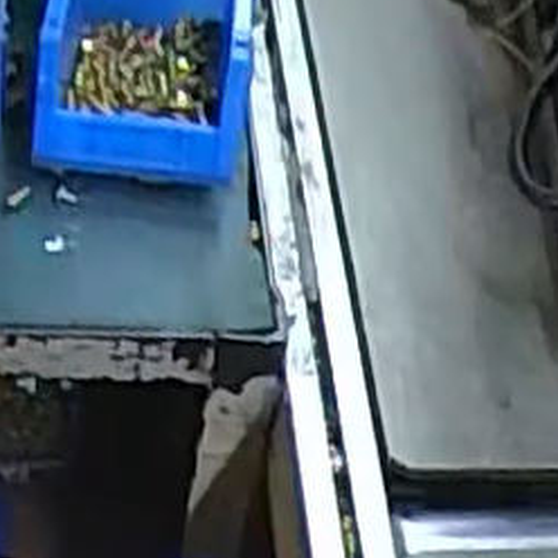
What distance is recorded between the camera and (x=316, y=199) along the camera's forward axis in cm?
82.4

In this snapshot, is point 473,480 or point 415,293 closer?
point 473,480

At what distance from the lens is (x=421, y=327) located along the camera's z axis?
0.767 m

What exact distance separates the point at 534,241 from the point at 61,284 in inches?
10.45

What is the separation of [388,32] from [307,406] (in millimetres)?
321

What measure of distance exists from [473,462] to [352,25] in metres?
0.354

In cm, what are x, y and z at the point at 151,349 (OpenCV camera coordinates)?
(-6.3, 3.5, 68.8)

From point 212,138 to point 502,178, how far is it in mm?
192

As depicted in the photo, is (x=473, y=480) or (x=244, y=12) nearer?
(x=473, y=480)

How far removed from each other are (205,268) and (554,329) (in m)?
0.191

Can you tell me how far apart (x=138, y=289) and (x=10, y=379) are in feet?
0.258

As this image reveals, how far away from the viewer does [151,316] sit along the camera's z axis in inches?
27.21

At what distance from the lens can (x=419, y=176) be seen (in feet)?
2.775

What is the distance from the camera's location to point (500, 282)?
0.778 m

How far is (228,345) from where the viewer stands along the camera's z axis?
0.697 meters

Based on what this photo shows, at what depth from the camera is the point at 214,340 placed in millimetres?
696

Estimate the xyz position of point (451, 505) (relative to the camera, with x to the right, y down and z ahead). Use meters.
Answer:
(0.086, 0.114, 0.702)

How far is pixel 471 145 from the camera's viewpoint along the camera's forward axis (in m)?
0.858

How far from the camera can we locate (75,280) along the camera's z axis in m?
0.706

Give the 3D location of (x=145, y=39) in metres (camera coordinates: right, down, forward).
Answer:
(-0.076, -0.134, 0.802)
